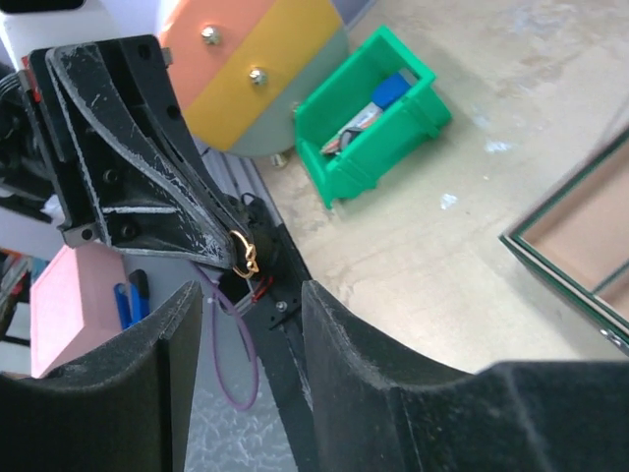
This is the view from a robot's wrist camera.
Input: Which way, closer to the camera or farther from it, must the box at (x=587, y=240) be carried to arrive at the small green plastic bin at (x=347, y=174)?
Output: farther
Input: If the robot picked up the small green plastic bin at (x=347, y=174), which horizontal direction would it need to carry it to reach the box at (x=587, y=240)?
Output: right
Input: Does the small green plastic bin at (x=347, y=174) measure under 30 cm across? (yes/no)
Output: Yes.
